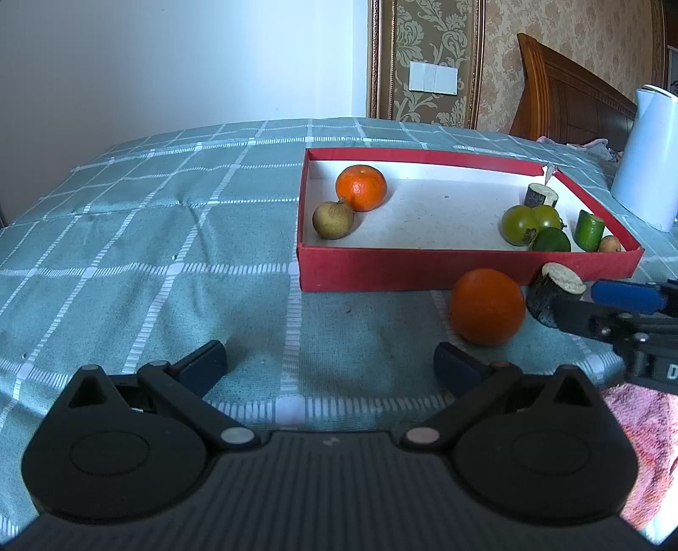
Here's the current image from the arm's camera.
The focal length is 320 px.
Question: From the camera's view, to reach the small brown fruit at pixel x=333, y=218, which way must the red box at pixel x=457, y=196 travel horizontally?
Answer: Left.

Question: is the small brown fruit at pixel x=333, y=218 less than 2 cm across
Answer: No.

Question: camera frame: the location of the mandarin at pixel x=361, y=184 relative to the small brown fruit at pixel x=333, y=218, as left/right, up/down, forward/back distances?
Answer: 2.4 cm right / 3.4 cm up / 3.1 cm forward.

